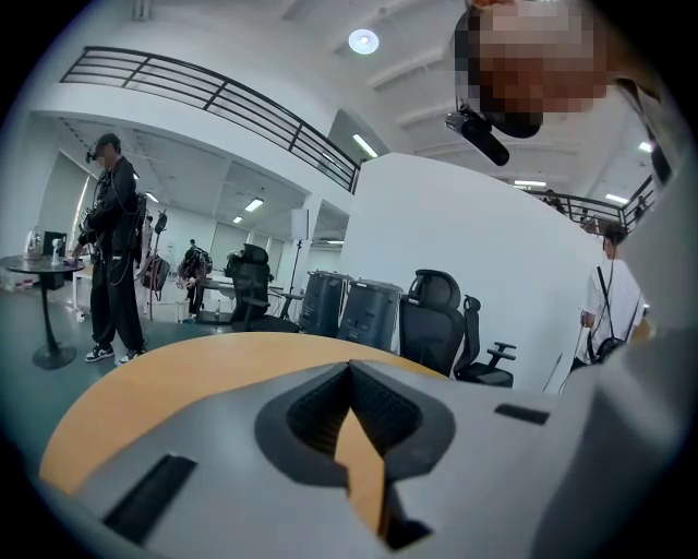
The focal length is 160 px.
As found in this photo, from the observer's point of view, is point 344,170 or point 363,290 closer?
point 363,290

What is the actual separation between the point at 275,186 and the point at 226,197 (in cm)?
176.6

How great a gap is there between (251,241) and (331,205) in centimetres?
464.6

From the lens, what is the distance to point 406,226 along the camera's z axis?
100.68 inches

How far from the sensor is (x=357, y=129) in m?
4.048

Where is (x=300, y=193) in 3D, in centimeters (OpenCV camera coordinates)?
(-100.9, -180.6, 315.4)

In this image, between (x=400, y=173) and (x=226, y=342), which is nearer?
(x=226, y=342)

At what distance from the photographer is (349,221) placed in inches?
132.45

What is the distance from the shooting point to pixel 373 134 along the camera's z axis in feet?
12.025

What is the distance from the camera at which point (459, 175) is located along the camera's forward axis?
2063mm

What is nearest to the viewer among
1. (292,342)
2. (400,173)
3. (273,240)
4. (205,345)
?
(205,345)

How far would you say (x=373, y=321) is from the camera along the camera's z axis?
5.602 feet

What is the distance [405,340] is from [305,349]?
64.7cm

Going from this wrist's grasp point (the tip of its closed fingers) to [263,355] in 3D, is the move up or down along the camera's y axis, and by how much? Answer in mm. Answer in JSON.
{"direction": "down", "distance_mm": 167}

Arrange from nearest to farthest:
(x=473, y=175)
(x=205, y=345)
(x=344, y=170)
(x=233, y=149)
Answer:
(x=205, y=345)
(x=233, y=149)
(x=473, y=175)
(x=344, y=170)

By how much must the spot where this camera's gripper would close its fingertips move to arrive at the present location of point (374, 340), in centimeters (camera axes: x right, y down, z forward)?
(27.0, 59.3, 158.8)

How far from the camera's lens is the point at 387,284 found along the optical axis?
1898 millimetres

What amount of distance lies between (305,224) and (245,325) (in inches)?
55.52

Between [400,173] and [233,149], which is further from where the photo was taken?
[400,173]

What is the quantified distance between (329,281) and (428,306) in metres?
1.690

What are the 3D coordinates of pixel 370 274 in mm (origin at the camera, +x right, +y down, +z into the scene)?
(377, -93, 2856)

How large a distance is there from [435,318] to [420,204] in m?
2.398

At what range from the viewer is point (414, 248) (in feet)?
7.926

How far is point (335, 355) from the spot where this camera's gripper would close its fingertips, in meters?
0.501

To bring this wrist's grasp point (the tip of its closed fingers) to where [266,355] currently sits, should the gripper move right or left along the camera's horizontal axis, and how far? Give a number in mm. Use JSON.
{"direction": "left", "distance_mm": 248}

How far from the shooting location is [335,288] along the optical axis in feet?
7.557

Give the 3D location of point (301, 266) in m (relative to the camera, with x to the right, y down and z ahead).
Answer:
(-0.730, -0.201, 2.493)
